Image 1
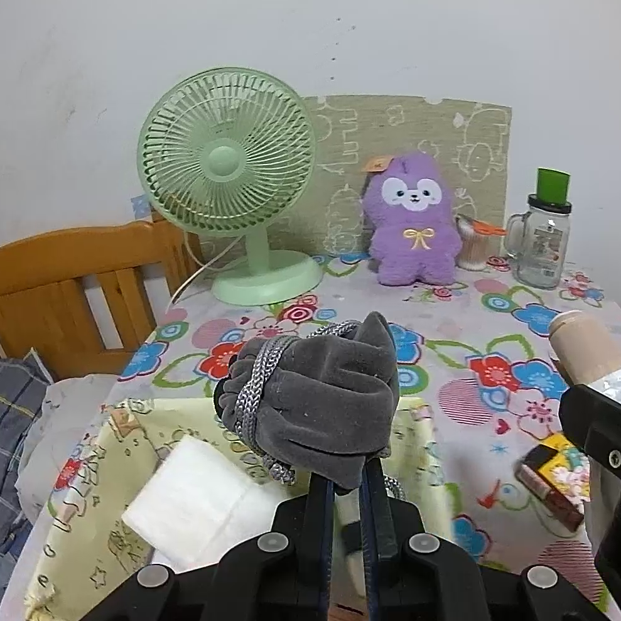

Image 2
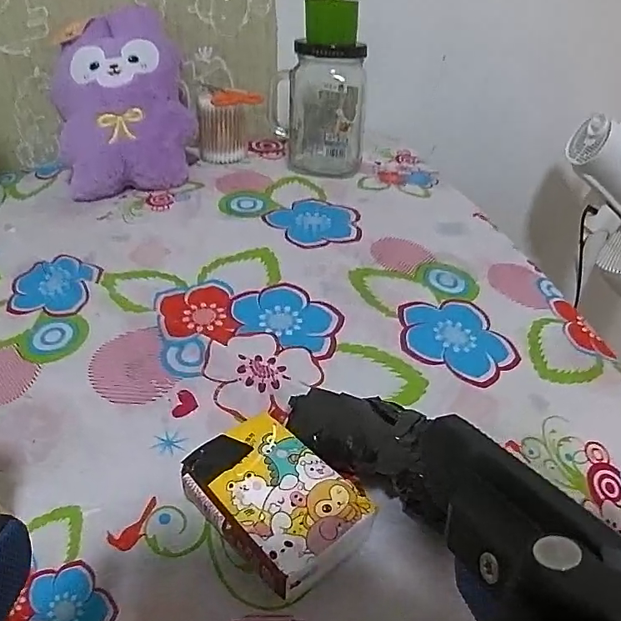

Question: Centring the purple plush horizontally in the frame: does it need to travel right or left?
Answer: right

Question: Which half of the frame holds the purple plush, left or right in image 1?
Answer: right

